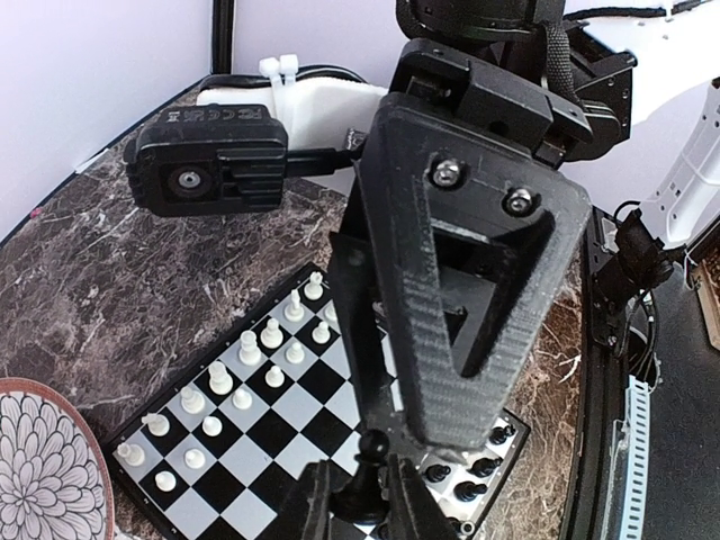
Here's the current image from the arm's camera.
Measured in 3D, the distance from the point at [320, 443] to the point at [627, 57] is 339 mm.
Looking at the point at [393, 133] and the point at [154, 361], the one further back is the point at [154, 361].
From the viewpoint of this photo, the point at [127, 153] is 105 mm away.
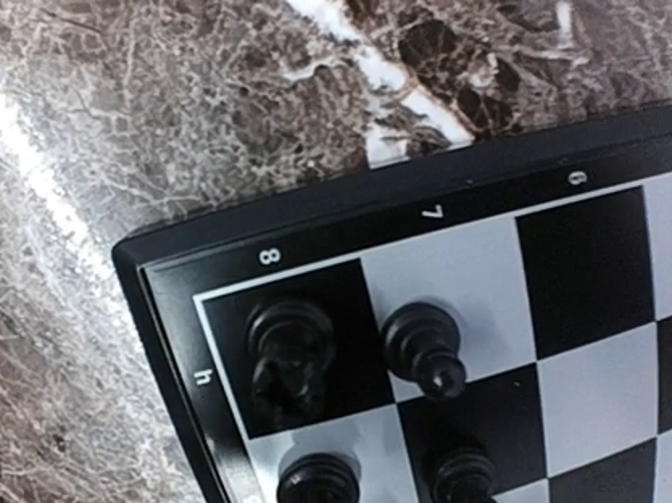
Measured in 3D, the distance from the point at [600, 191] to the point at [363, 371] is 61 mm.
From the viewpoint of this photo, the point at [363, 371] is 108 mm away.
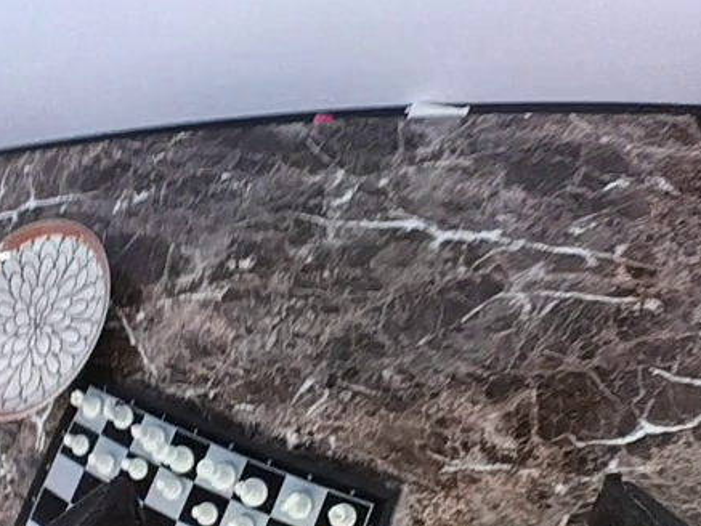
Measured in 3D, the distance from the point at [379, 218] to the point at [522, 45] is 225 mm.
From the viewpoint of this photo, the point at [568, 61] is 502 mm away.
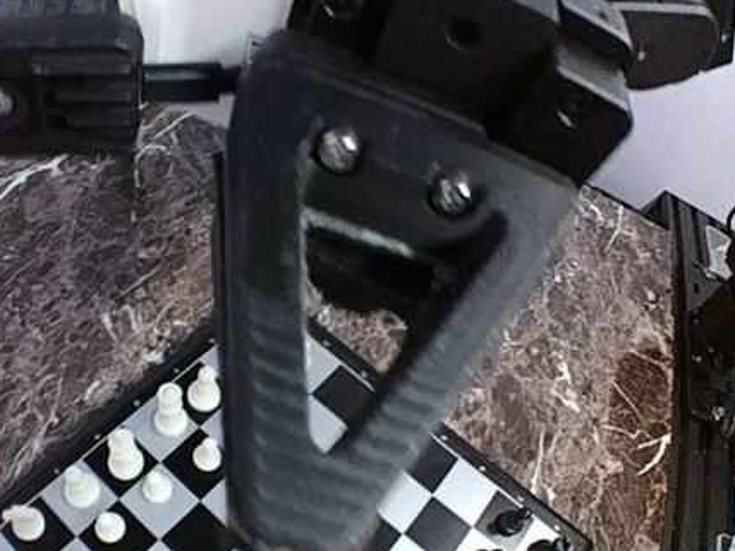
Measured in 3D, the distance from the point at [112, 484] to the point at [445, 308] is 266 mm.
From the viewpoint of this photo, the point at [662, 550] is 362 mm away.
